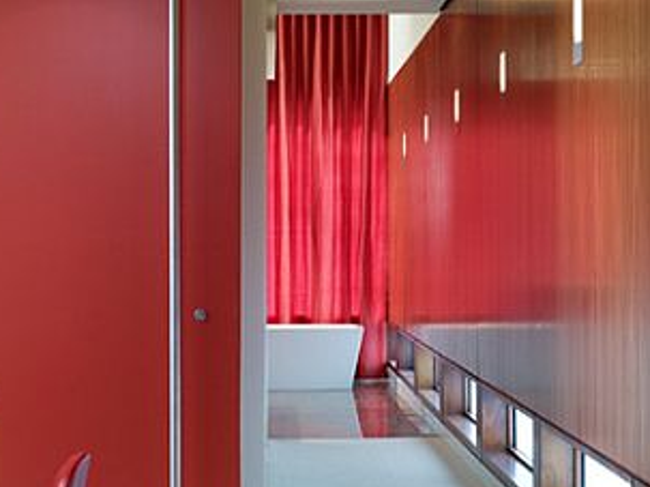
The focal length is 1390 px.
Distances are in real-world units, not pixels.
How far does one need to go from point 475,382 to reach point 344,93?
5943 millimetres

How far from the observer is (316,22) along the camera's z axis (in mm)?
13166

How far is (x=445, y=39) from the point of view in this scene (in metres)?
8.70

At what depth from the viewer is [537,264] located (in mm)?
5691

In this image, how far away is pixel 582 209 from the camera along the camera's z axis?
16.0ft

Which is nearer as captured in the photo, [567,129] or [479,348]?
[567,129]

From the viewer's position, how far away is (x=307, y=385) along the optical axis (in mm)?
12644

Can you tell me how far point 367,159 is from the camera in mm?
13037

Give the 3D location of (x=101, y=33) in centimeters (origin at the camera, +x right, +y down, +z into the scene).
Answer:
(-83, -78, 513)

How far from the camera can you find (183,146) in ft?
16.8

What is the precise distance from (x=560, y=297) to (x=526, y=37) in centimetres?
129

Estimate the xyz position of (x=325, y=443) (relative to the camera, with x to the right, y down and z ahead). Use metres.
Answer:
(0.00, 1.28, 8.93)

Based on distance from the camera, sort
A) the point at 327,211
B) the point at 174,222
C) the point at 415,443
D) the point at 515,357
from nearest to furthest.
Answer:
the point at 174,222
the point at 515,357
the point at 415,443
the point at 327,211

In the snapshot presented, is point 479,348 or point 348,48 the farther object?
point 348,48

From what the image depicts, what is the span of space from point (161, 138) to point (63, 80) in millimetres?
425

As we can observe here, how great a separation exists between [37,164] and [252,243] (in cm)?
91

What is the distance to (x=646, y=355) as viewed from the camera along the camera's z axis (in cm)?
407

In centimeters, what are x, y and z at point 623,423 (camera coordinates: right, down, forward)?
(92, 56, 433)

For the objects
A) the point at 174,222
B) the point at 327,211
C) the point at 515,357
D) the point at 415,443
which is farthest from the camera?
the point at 327,211

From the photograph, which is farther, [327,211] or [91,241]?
[327,211]

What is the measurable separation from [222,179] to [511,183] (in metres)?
1.69

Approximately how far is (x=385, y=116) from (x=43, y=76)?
8162mm

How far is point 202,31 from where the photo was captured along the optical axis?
5132 mm
